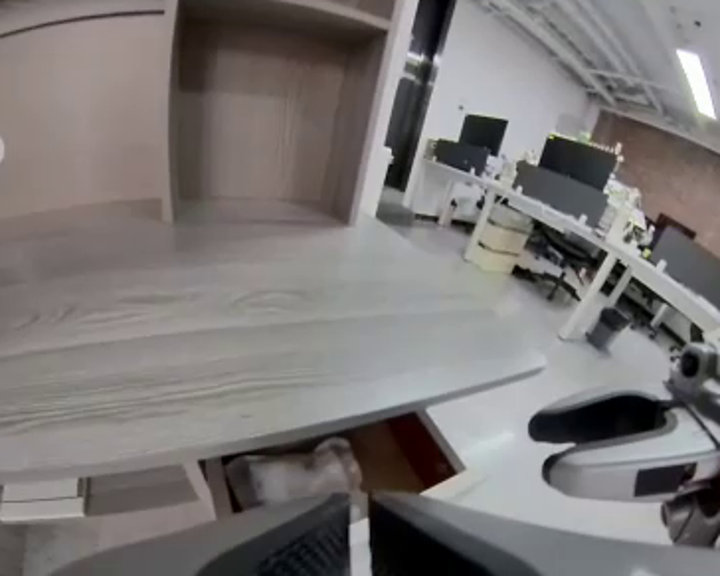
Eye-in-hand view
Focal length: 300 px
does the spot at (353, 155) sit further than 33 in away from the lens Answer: no
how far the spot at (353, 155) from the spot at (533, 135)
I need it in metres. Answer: Close to 4.249 m.
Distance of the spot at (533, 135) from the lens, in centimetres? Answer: The spot at (533, 135) sits about 352.6 cm away.
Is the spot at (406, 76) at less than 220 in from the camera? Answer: yes
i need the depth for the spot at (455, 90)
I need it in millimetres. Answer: It's roughly 2994 mm from the lens.
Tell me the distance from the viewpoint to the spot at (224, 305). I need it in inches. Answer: Close to 8.3 in.
